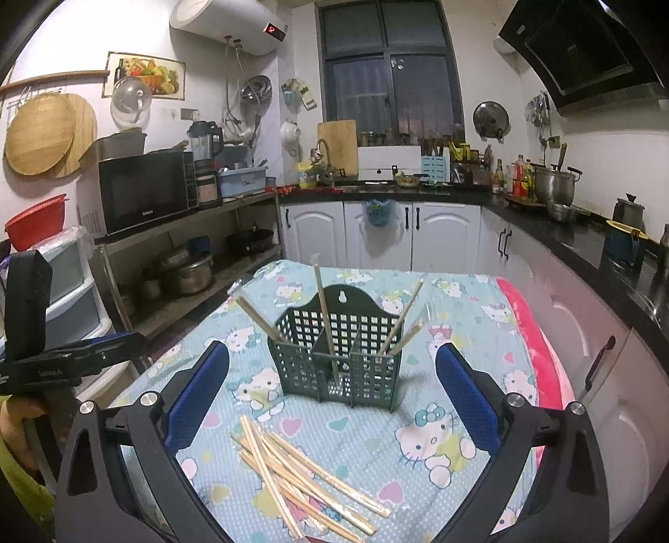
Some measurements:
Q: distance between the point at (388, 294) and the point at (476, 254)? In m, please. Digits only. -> 1.013
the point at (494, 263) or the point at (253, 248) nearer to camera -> point at (494, 263)
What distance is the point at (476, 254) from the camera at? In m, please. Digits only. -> 1.349
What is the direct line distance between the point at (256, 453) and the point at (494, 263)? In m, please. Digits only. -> 1.210
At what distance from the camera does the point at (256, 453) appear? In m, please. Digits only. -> 0.254
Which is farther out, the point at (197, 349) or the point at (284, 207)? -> point at (284, 207)
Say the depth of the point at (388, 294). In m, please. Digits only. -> 0.644
